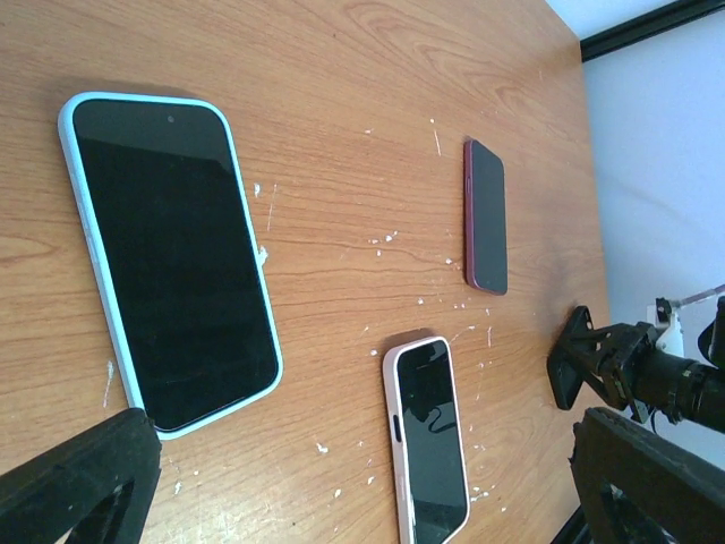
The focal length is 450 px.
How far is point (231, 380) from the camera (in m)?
0.22
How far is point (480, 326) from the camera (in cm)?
42.1
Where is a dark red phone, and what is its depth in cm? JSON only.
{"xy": [487, 263], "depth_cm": 42.1}
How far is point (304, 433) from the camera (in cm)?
25.9
